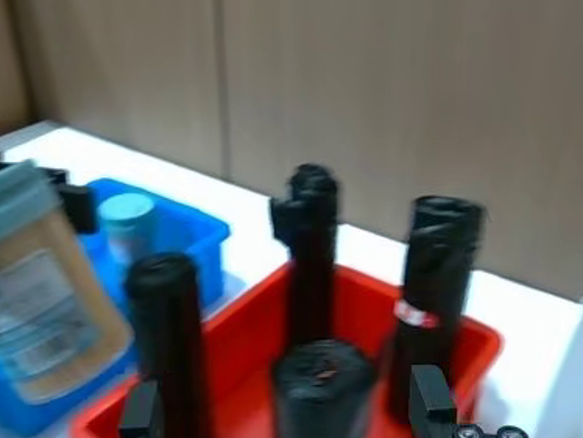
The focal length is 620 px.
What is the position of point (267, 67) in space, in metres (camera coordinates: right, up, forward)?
(-0.027, 0.167, 0.671)

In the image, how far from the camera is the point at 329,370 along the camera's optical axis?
10.58 inches

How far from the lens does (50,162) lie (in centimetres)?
82.6

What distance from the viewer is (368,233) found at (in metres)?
0.69

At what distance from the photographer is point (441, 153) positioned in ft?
1.95

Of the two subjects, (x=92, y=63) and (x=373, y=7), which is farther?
(x=92, y=63)

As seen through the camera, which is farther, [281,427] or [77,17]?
[77,17]

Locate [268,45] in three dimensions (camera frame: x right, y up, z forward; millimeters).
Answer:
(-25, 187, 657)

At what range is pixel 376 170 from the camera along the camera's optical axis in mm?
647

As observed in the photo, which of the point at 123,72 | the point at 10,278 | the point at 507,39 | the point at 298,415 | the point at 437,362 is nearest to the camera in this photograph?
the point at 10,278

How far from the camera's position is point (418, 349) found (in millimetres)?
415

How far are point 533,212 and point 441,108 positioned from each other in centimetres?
12.7

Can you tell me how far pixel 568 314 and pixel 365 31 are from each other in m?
0.32

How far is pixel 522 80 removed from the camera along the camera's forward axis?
0.52 m

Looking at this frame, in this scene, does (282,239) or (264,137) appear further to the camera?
(264,137)

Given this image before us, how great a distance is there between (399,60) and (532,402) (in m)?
0.32

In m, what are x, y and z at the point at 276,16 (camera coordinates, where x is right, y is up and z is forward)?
(-0.016, 0.212, 0.636)

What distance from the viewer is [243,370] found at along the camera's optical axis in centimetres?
48.1

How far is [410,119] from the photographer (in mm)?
598

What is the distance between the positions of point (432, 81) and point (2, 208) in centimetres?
44.7

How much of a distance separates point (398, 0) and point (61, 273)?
439 mm

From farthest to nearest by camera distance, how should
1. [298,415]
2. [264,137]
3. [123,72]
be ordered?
[123,72] → [264,137] → [298,415]

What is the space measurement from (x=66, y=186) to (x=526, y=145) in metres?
0.43
